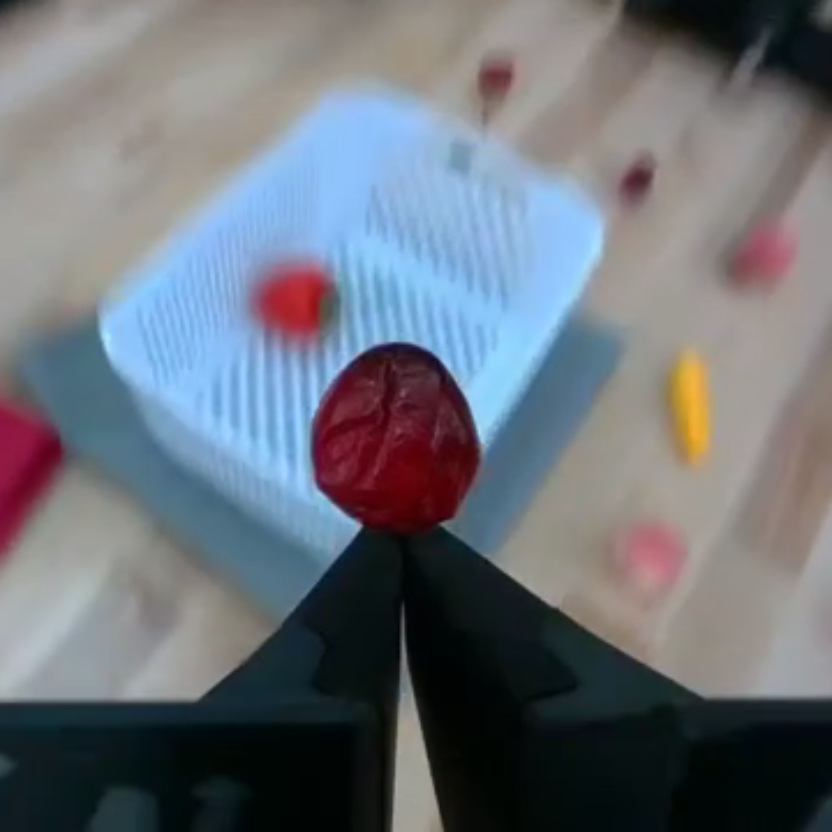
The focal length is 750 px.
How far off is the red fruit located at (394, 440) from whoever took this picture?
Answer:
94 millimeters.
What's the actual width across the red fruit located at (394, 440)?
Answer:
22 millimeters.
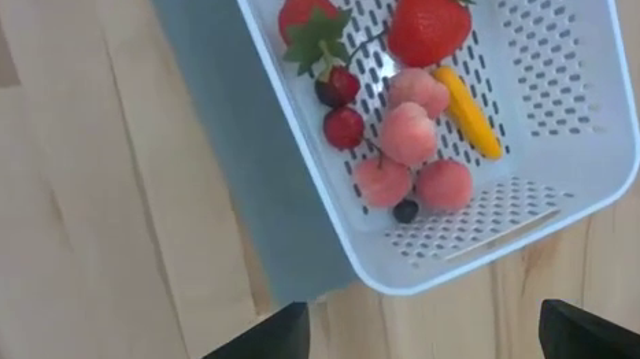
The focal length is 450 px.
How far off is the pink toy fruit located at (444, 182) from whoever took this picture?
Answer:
250 millimeters.
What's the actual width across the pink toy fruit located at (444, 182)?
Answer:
31 millimeters.
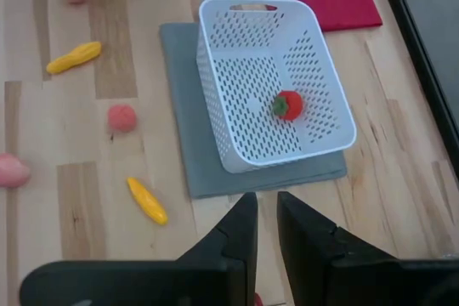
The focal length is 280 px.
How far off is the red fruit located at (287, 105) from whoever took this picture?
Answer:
353 millimeters.
